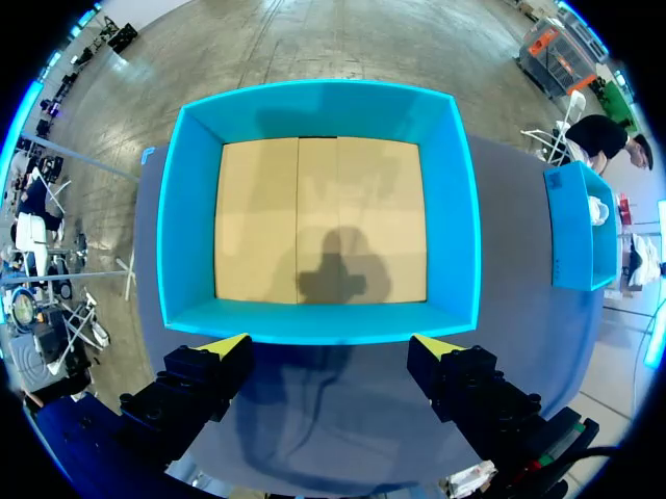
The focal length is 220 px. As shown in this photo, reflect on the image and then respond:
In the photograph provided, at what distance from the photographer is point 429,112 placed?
0.241m

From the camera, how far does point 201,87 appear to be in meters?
1.123

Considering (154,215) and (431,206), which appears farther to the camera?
(154,215)

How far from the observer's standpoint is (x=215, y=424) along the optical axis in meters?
0.343

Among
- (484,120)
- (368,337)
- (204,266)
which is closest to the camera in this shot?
(368,337)

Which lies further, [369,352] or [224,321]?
[369,352]

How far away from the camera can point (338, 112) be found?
0.268m

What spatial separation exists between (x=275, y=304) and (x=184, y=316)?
143mm

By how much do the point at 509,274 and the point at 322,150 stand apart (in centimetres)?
44.1

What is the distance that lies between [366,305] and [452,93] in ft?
5.613

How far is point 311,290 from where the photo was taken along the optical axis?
0.339m

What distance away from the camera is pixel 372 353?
1.128 ft

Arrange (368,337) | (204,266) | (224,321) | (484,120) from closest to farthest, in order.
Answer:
(368,337) → (224,321) → (204,266) → (484,120)

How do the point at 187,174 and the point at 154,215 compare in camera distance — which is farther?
the point at 154,215

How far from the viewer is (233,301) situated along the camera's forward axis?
32.6cm

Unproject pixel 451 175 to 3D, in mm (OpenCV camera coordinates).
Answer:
(158, -104, 245)

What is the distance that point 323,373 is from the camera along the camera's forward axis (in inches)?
13.54

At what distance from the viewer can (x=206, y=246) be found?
0.315 m

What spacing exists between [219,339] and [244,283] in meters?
0.123

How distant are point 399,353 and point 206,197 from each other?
418 mm

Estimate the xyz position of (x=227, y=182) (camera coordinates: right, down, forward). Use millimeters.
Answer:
(-179, -125, 336)

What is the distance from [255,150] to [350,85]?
0.202m

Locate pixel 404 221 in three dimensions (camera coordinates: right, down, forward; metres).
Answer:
(0.118, -0.053, 0.339)
